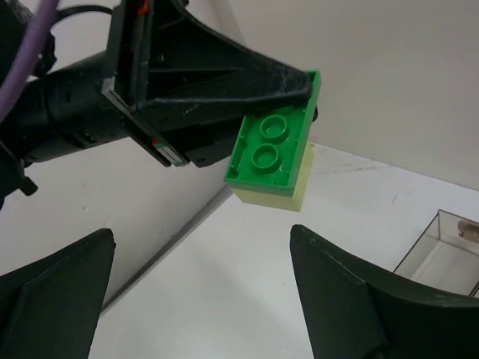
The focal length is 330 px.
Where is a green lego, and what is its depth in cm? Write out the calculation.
Pixel: (272, 141)
Edges: (243, 121), (307, 138)
Span in the image = √((307 - 243)² + (138 - 121)²) = 66 px
True span ≈ 3.3 cm
Distance from the camera = focal length · true span / span in the image = 330 · 3.3 / 66 = 16.5 cm
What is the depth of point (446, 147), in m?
0.483
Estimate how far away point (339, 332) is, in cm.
9.1
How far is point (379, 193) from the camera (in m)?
0.571
